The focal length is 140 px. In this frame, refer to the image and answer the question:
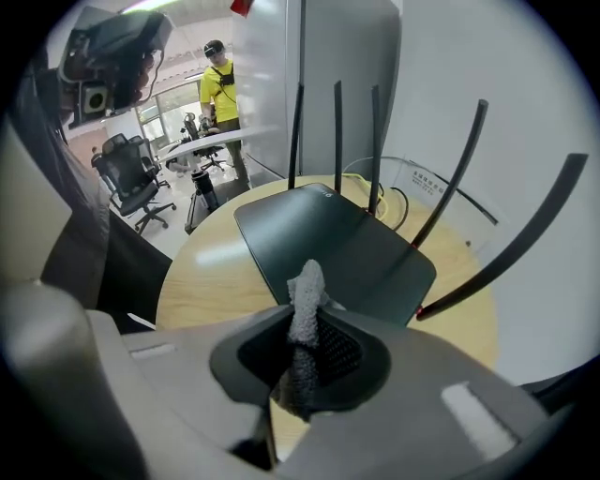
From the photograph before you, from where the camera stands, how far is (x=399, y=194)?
1.102 ft

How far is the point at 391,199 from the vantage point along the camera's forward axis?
31.9 centimetres

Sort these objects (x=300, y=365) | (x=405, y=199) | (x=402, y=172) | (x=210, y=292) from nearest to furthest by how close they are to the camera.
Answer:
(x=300, y=365) → (x=210, y=292) → (x=405, y=199) → (x=402, y=172)

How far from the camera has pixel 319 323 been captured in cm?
8.7

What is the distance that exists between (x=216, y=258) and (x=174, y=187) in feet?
9.628

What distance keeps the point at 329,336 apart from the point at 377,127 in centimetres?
23.1

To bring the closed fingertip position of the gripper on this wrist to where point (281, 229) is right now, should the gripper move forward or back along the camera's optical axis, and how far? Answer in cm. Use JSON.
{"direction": "forward", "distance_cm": 7.2}

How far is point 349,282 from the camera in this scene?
13.0 cm

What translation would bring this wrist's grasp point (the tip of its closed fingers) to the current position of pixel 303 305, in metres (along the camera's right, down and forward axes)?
(0.008, -0.004, -0.010)

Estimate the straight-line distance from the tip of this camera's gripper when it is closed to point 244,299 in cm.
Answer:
8.4

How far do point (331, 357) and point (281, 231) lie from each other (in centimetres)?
14.0

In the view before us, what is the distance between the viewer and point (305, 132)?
0.349m

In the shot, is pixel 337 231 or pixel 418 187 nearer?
pixel 337 231

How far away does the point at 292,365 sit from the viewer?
0.077m

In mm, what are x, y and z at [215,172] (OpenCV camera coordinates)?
(-1668, -1265, 2360)

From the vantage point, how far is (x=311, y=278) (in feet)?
0.360

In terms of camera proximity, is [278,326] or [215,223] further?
[215,223]

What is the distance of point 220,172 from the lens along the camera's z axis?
2.324 m

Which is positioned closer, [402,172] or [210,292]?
[210,292]

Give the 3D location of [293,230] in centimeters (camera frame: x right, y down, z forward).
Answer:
(-0.9, -0.9, 17.7)

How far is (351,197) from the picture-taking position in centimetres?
31.7

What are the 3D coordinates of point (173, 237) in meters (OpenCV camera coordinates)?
(-1.340, 0.005, 1.196)

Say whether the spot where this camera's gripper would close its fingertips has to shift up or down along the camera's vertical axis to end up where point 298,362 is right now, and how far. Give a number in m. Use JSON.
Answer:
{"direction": "down", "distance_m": 0.031}

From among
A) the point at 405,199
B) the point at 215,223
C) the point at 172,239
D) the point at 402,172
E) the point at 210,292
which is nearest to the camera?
the point at 210,292

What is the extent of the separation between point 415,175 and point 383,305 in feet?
1.336

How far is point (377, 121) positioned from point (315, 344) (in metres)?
0.247

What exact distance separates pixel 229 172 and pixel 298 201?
2.708 metres
